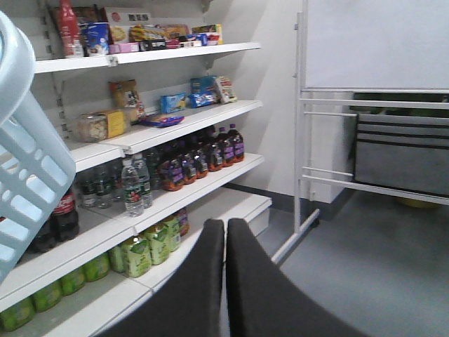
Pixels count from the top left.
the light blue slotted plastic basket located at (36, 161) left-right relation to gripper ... left
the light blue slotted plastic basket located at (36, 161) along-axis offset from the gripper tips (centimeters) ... 11.5
